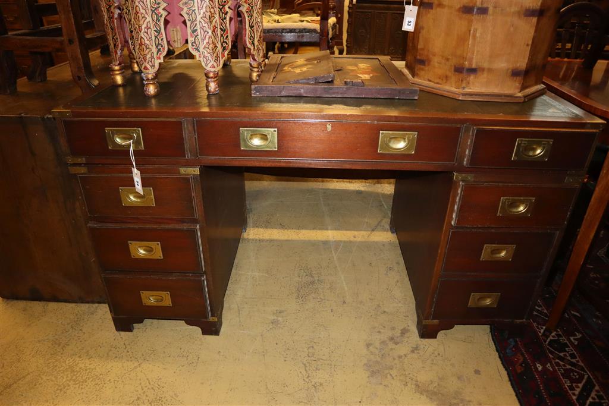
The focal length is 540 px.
1. Check which is bigger: the wooden board @ (x=345, y=73) or the sideboard top @ (x=247, y=106).
sideboard top
2. Check which is bigger: the recessed brass handle plate @ (x=398, y=142) or the wooden cabinet @ (x=426, y=145).
wooden cabinet
3. Please tell me how long the cabinet drawer @ (x=327, y=140) is. Answer in centimeters.
70
4. Estimate the distance between the camera and the sideboard top @ (x=247, y=106). Answer in centimeters.
145
